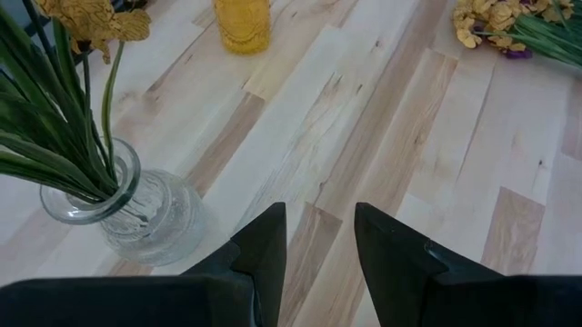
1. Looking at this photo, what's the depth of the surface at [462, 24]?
36.7 centimetres.
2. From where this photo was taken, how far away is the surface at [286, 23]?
39.4 centimetres.
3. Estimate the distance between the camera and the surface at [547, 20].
37.1 centimetres.
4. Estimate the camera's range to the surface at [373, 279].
8.8 centimetres.
